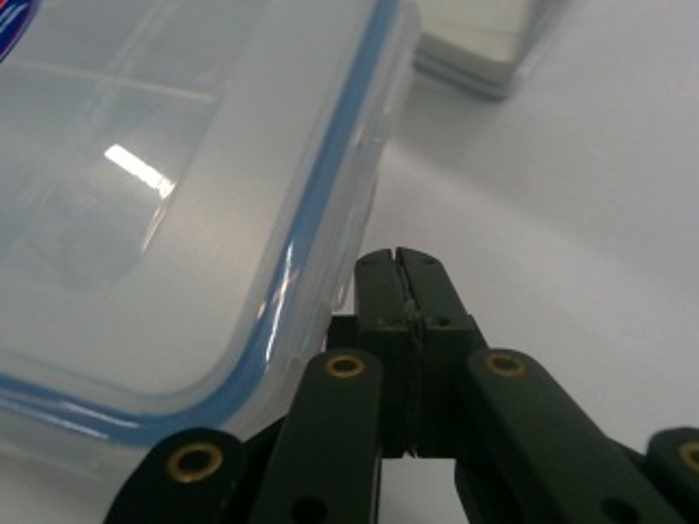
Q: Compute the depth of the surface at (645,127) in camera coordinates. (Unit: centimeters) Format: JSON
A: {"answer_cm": 17.3}
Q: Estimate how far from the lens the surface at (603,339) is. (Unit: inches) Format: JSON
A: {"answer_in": 5.5}
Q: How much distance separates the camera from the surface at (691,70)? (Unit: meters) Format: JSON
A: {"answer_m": 0.184}
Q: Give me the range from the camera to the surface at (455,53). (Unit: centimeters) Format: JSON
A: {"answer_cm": 17.5}
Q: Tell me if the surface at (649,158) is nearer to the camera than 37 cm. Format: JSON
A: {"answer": true}
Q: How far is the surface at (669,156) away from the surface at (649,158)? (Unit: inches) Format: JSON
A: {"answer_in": 0.3}
